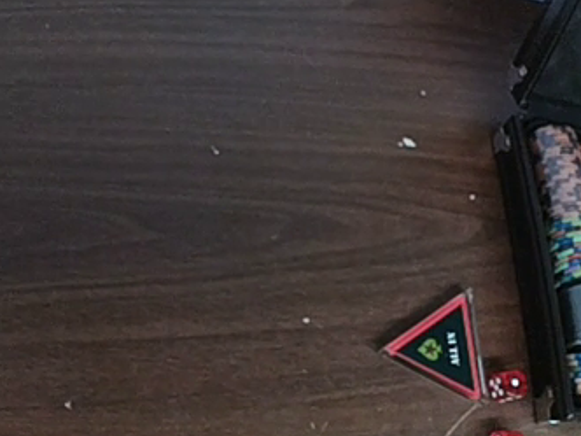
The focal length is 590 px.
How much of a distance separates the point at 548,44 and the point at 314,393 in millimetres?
260

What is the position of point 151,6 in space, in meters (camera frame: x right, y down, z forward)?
(-0.096, -0.142, 0.376)

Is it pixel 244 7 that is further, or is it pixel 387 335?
pixel 244 7

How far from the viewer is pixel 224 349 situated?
0.293 meters

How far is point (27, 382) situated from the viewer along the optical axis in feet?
0.854

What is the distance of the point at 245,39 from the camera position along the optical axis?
38.3 centimetres

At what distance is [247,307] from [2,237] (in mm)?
136

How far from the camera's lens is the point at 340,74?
389 mm

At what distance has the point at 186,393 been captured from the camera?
27.9cm

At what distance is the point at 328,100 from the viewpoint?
377 millimetres

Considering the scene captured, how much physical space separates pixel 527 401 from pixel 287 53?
27.1 cm

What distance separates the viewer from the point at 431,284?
1.107ft

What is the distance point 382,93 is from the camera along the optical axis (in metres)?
0.391

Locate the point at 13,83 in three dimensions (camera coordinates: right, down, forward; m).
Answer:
(-0.169, -0.080, 0.325)

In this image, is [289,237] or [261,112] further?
[261,112]

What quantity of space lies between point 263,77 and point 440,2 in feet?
0.607

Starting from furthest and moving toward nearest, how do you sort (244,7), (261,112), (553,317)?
(244,7), (261,112), (553,317)

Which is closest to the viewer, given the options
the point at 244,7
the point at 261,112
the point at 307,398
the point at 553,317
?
the point at 307,398

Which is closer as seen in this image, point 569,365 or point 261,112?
point 569,365

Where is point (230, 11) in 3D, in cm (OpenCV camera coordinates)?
(-4.3, -14.2, 39.0)

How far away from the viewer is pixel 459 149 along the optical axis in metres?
0.388

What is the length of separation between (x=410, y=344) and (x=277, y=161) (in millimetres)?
130

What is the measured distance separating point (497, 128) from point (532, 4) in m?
0.175
